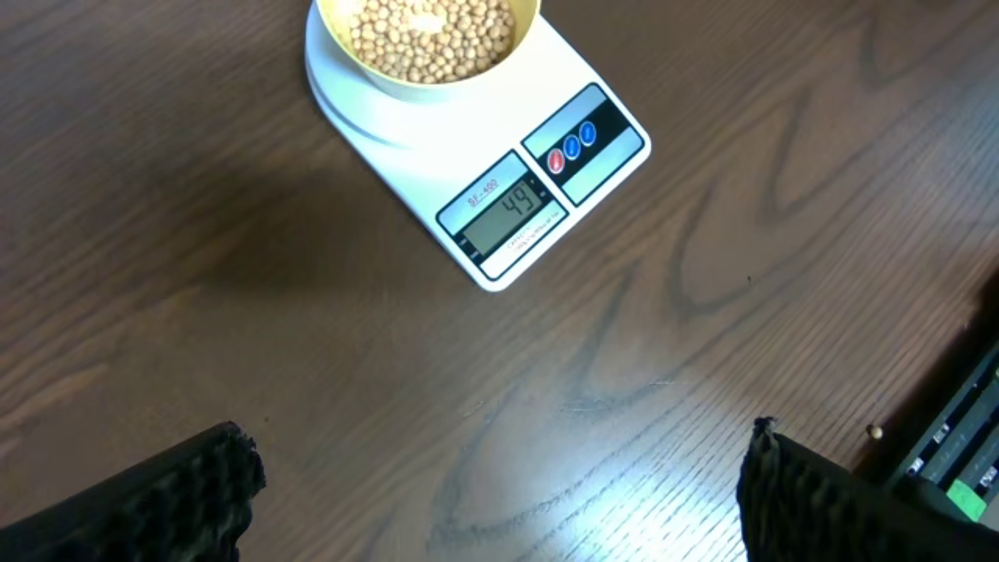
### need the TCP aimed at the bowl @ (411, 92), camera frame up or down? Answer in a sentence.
Shift up, then it points at the bowl.

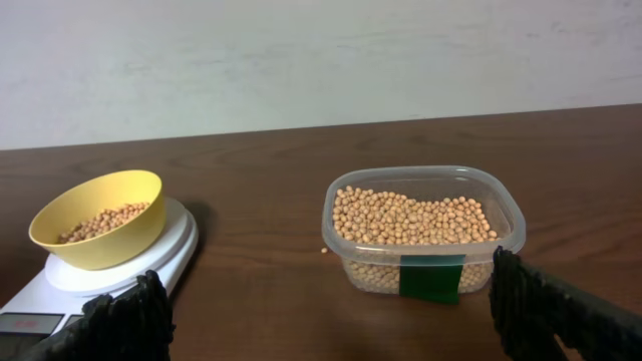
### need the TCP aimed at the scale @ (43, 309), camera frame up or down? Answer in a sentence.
Shift down, then it points at the scale.

